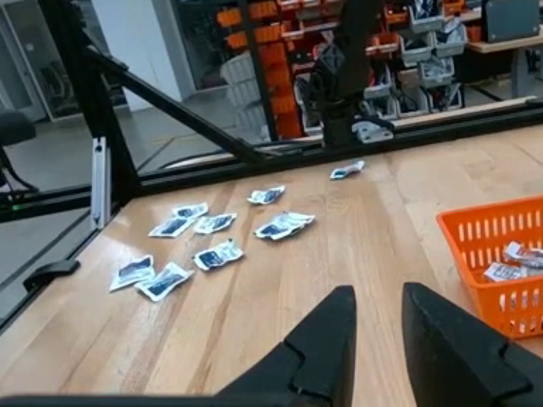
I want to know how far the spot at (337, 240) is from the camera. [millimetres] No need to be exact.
~485 millimetres
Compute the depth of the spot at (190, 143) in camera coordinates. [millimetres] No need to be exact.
~4047 millimetres
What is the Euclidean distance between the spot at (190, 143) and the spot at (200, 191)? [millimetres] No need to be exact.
~3377 millimetres
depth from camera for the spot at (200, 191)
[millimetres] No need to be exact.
~754 millimetres
